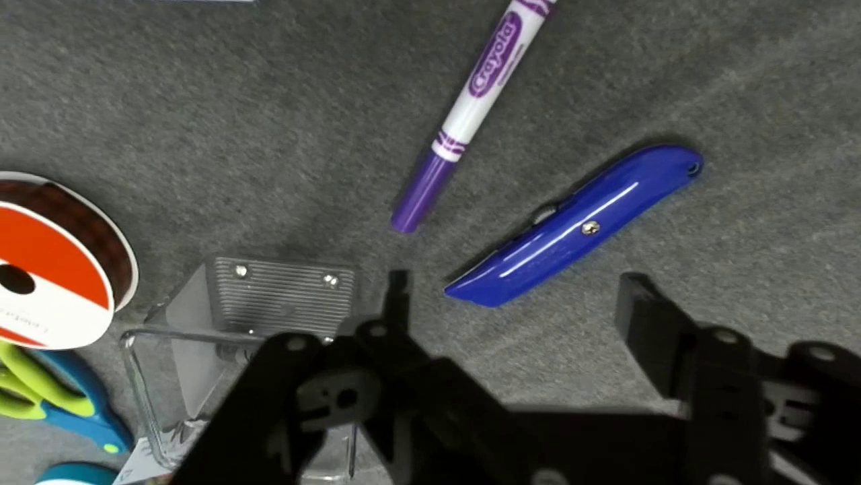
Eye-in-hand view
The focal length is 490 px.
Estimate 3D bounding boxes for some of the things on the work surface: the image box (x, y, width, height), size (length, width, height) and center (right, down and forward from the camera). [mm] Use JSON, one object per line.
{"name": "blue utility knife", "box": [445, 145, 259, 162], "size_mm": [137, 29, 16], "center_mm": [69, -7, 256]}

